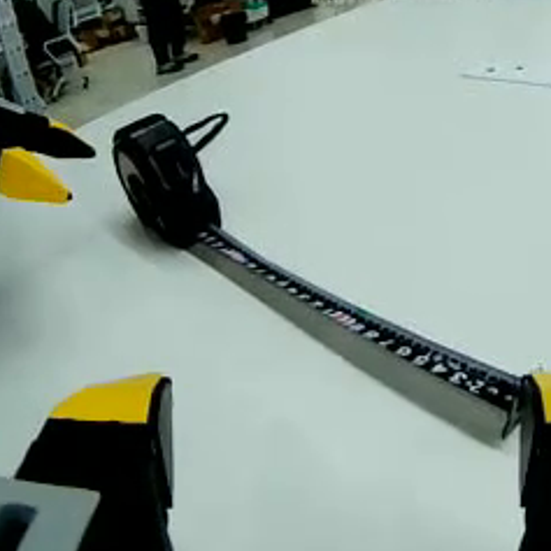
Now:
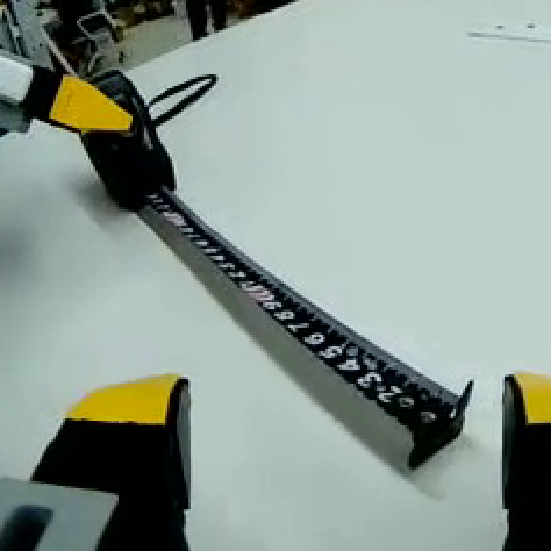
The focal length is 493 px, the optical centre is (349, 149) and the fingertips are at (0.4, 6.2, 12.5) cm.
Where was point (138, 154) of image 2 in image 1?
[186, 196]
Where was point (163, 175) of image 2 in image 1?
[210, 214]
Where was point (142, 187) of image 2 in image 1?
[192, 227]
